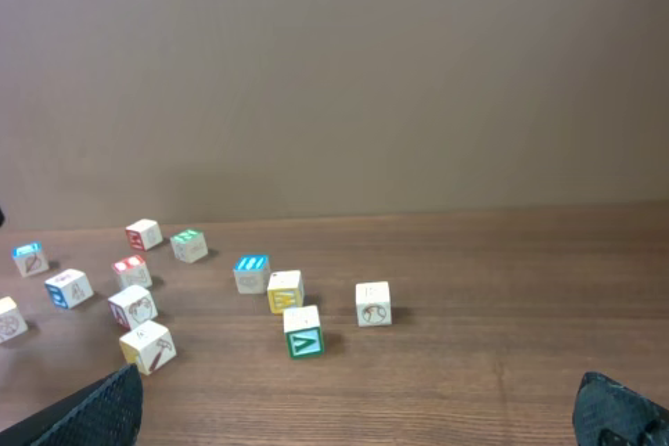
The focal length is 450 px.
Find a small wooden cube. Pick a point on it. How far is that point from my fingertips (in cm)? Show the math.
Where the fingertips would meet: pixel (357, 393), depth ~ 9.5 cm
Small wooden cube: pixel (146, 345), depth ~ 36.7 cm
Forward = object depth - fingertip depth = 36.7 - 9.5 = 27.2 cm
Right of the fingertips ~ -17.4 cm
Down from the fingertips ~ 6.1 cm
Distance = sqrt(forward**2 + right**2 + down**2) = sqrt(27.2**2 + (-17.4)**2 + 6.1**2) = 32.9 cm
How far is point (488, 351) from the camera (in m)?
0.363
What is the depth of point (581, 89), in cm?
53.6
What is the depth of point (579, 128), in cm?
55.7
